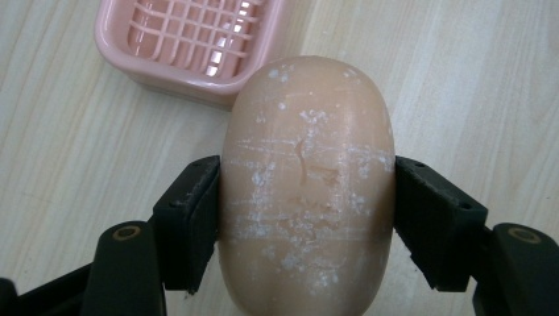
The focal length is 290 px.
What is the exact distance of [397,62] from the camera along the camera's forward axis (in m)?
0.17

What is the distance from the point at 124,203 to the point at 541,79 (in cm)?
25.1

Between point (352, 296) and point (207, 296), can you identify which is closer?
point (352, 296)

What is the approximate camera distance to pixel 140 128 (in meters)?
0.17

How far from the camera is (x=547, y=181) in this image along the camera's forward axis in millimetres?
162

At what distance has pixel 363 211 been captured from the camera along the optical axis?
0.259 ft

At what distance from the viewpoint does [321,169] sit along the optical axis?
7.7cm

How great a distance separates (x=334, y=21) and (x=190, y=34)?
0.08m

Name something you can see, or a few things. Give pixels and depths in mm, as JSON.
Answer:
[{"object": "pink dish", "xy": [191, 45], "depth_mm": 150}]

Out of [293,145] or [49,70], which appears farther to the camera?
[49,70]

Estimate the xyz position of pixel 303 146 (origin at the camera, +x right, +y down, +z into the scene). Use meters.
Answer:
(0.007, -0.003, 0.078)

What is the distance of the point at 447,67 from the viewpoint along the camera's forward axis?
0.17m

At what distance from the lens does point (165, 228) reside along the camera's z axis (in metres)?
0.07

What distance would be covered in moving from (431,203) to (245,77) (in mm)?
96

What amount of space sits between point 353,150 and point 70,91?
0.564 feet

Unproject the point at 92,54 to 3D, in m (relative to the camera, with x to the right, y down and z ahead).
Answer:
(-0.110, -0.061, 0.168)

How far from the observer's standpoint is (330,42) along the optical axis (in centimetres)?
16.7
